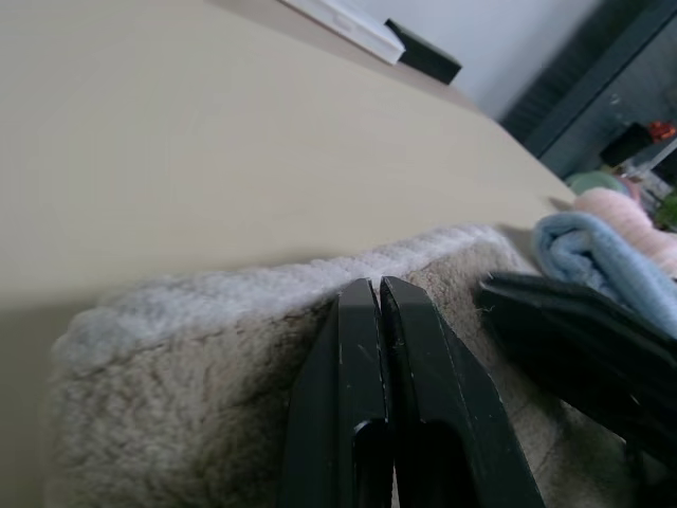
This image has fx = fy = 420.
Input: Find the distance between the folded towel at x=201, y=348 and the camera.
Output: About 6.9 centimetres
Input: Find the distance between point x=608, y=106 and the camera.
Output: About 98.5 centimetres
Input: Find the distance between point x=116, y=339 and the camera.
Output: About 6.3 centimetres
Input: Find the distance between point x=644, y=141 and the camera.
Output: About 110.1 centimetres
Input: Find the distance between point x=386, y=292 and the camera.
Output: About 8.8 centimetres
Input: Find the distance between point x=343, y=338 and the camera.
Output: About 7.0 centimetres
